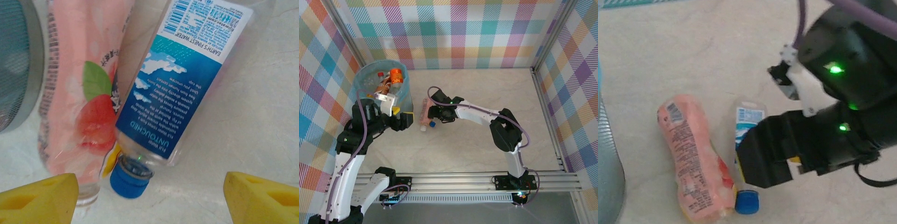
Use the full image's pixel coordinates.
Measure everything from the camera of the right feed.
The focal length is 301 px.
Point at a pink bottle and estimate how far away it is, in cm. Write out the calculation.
Location: (691, 164)
Edge pixels: (677, 181), (724, 163)
Size in pixels = sqrt((724 - 677)**2 + (181 - 163)**2) = 50 px
Real size ~ 5.9 cm
Depth = focal length * real size / size in pixels = 301 * 5.9 / 50 = 35.5 cm
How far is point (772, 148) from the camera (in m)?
0.278
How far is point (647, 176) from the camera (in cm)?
39.8
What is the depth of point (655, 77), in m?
0.489
